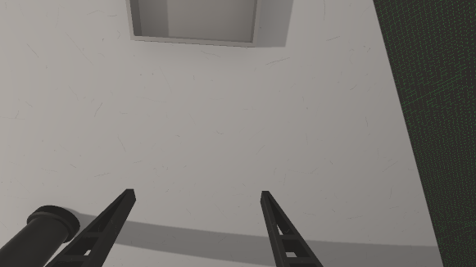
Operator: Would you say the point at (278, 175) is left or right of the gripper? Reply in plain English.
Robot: Right, as far as I can tell.
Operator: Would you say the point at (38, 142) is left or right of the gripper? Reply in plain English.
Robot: Left, as far as I can tell.
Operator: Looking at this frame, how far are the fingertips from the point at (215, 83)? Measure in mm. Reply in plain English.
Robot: 201 mm in a straight line.
